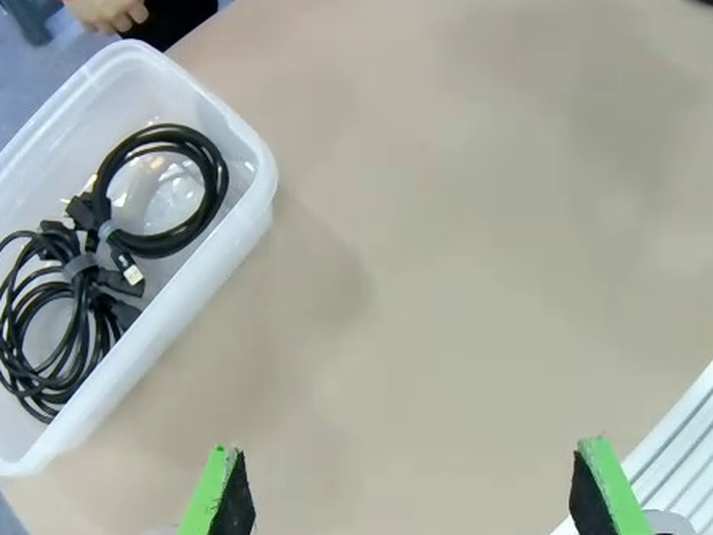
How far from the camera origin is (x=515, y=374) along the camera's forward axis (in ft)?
1.55

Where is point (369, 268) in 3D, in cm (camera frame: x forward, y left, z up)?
(50.1, -1.1, -0.1)

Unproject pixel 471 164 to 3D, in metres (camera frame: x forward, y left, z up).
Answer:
(0.519, -0.104, 0.095)

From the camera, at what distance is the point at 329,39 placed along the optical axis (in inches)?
22.09

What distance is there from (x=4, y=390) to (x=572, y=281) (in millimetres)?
528

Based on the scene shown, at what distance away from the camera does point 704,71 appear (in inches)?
21.06

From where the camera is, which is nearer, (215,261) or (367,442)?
(215,261)

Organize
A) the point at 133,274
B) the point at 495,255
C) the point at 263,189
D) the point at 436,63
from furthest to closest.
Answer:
1. the point at 436,63
2. the point at 495,255
3. the point at 133,274
4. the point at 263,189

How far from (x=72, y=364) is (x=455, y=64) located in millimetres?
450

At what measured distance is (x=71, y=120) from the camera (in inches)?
18.00

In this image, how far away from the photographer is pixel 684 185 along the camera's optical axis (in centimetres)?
50.5

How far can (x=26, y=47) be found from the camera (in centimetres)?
168.9

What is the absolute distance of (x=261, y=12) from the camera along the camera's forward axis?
1.888 feet

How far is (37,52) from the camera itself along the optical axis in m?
1.68

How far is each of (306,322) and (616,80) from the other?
15.39 inches

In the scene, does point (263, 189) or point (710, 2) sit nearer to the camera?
point (263, 189)

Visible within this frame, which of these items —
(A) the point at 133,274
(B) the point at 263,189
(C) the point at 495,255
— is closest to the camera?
(B) the point at 263,189

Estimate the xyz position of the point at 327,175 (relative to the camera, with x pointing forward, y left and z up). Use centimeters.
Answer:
(52.4, 2.7, 8.4)

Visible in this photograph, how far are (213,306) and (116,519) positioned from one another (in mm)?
215

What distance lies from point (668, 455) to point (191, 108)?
62.0 centimetres

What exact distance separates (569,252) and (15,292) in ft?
1.64

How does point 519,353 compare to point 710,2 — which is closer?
point 519,353

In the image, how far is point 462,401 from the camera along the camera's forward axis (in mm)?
470
